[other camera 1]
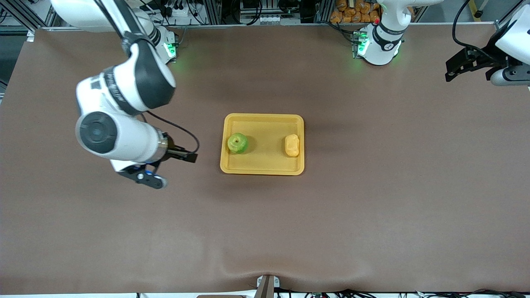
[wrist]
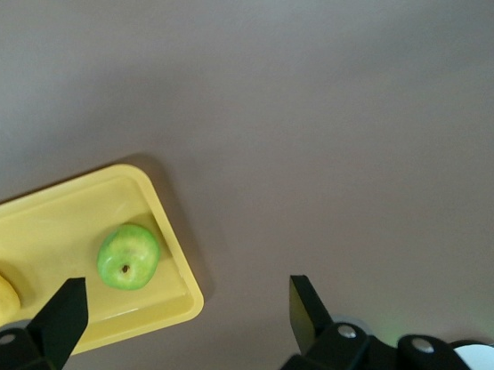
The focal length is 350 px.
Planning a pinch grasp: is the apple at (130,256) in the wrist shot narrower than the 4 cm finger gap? no
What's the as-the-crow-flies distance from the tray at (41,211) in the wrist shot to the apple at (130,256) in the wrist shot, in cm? 14.3 cm
